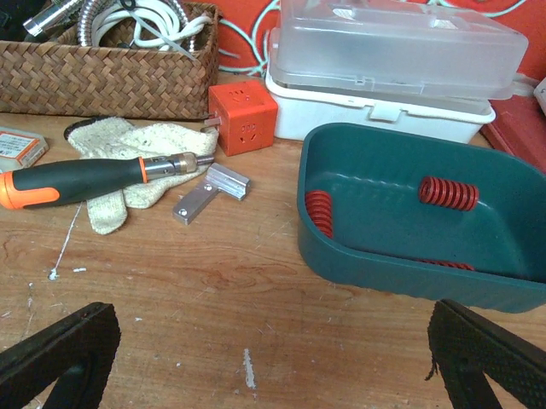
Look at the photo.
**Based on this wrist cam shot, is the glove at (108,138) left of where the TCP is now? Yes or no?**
yes

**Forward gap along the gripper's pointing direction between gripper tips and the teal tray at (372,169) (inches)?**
~11.0 inches

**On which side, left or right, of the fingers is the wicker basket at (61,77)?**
left

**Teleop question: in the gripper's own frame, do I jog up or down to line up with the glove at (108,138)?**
down

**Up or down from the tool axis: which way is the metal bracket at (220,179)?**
down

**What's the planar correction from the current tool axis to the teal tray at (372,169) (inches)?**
right by 4.3 inches / down by 2.4 inches

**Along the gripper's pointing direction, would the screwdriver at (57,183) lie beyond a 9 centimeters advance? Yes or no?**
yes

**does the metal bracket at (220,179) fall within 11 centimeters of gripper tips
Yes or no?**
no

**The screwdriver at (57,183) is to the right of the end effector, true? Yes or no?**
no

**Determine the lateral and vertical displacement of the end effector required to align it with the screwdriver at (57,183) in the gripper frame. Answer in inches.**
left by 7.3 inches / down by 1.5 inches

